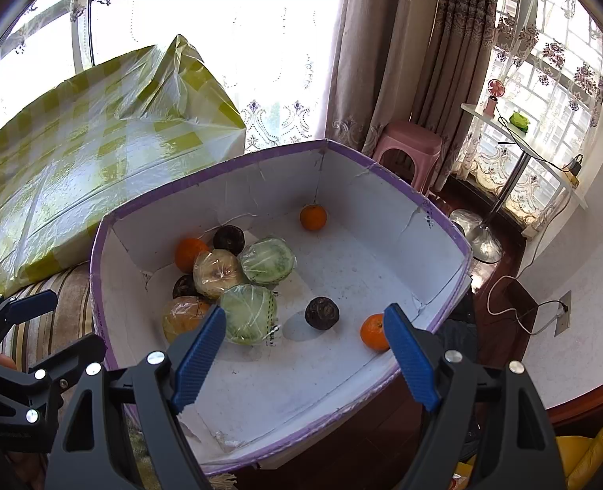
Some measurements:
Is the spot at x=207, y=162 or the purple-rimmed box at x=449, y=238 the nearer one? It's the purple-rimmed box at x=449, y=238.
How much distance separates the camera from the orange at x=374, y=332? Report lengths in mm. 231 mm, roughly.
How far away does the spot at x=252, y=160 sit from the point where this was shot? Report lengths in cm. Roughly 28 cm.
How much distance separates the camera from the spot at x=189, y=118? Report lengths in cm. It's roughly 34 cm from the lens.
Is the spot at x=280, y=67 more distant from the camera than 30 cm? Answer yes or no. Yes
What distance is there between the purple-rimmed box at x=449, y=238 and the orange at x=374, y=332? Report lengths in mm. roughly 127 mm
